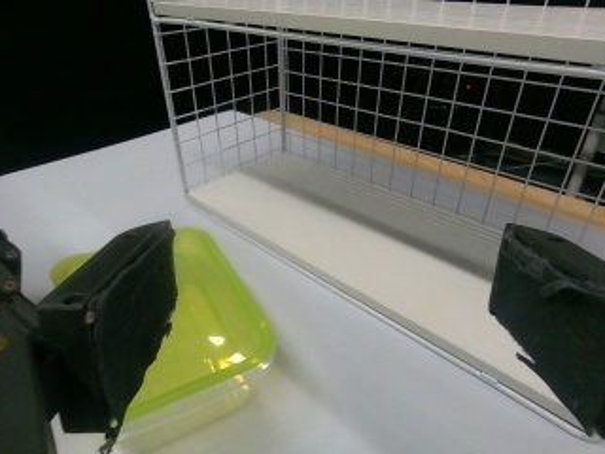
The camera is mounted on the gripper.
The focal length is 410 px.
1. Roughly how much farther back than point [216, 146] is point [51, 97]?
Roughly 0.122 m.
2. Say the depth of point [295, 313].
The camera is 0.314 m from point [295, 313].
3. Report the depth difference of point [159, 205] with respect to point [354, 265].
I'd say 0.114 m.
4. Which has the lower depth value, point [301, 133] or point [513, 375]?
That's point [513, 375].
5. If you stretched a string from point [301, 133] straight to point [216, 146], how long would it be?
I get 0.123 m.
6. Estimate, in the real 3D scene, the distance from point [159, 205] to point [354, 265].
Just about 0.238 m.
